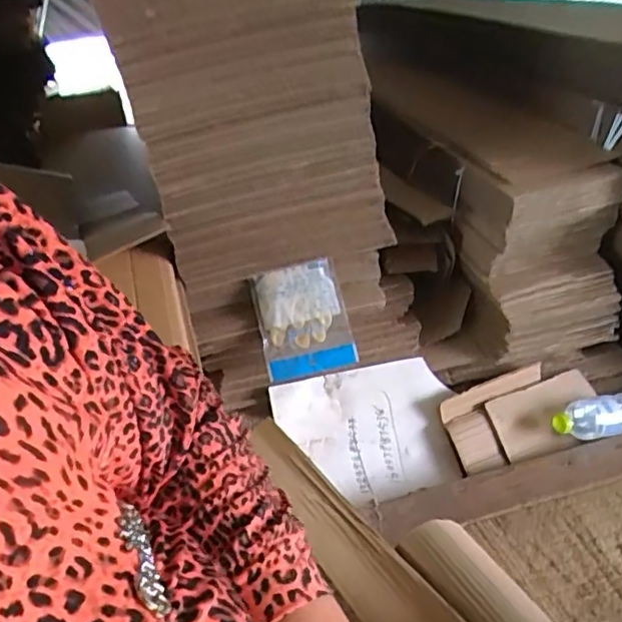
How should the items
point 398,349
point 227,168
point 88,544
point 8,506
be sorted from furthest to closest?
point 398,349 → point 227,168 → point 88,544 → point 8,506

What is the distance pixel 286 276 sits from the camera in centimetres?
91.8

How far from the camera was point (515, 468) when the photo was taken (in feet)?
3.02

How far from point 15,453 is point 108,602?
0.167 feet

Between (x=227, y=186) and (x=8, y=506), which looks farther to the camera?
(x=227, y=186)

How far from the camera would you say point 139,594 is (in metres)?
0.17

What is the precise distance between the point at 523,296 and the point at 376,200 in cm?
28.6

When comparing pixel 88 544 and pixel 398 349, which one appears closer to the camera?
pixel 88 544

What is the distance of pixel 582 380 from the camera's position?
102.3 centimetres

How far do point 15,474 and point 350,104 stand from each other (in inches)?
28.91

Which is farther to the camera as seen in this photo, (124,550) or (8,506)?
(124,550)

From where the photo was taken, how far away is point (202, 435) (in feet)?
1.10

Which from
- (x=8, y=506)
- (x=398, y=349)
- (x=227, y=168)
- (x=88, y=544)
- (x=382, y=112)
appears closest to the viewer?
(x=8, y=506)

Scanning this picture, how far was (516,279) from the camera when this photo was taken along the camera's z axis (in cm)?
95.6

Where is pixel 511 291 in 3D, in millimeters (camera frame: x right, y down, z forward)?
(322, -30, 946)

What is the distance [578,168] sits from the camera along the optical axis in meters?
0.87

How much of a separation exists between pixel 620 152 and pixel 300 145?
479 mm

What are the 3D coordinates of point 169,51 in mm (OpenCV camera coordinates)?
(-168, -308, 700)

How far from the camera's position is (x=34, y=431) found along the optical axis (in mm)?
174

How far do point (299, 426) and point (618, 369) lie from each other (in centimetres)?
56.9

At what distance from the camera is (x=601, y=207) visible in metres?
0.88

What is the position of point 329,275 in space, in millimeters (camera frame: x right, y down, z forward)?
(28, -55, 922)

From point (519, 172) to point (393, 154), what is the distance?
266 mm
